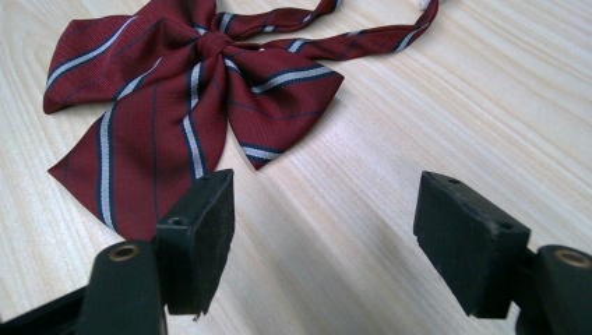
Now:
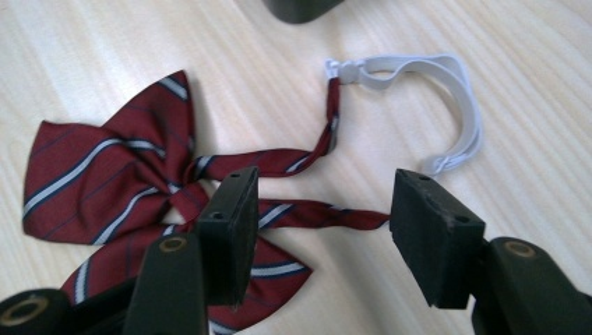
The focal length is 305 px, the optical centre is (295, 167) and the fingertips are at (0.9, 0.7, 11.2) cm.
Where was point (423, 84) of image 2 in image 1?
out of view
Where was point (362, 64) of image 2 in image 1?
out of view
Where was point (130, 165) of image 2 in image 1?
[160, 22]
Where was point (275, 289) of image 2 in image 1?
[310, 93]
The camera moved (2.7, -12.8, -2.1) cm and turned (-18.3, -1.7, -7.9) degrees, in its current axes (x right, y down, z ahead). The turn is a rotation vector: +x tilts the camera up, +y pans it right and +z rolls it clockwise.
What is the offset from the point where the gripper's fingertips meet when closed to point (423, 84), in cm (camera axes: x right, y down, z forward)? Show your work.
Match in image 1: out of view, so can't triangulate
Depth ≈ 15.6 cm
Right of the camera = (x - centre x) × depth / focal length = (423 - 295) × 15.6 / 305 = 6.5 cm
Down from the camera = (y - centre y) × depth / focal length = (84 - 167) × 15.6 / 305 = -4.2 cm
Offset = (right, down, depth) - fingertips = (6.5, -4.2, 15.6) - (0.9, 0.7, 11.2) = (5.6, -4.9, 4.4) cm
Would the fingertips close on that exact spot? no
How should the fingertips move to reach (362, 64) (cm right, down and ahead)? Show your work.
Match in image 1: out of view, so can't triangulate
Depth ≈ 14.9 cm
Right of the camera = (x - centre x) × depth / focal length = (362 - 295) × 14.9 / 305 = 3.3 cm
Down from the camera = (y - centre y) × depth / focal length = (64 - 167) × 14.9 / 305 = -5.0 cm
Offset = (right, down, depth) - fingertips = (3.3, -5.0, 14.9) - (0.9, 0.7, 11.2) = (2.4, -5.7, 3.7) cm
Would the fingertips close on that exact spot? no
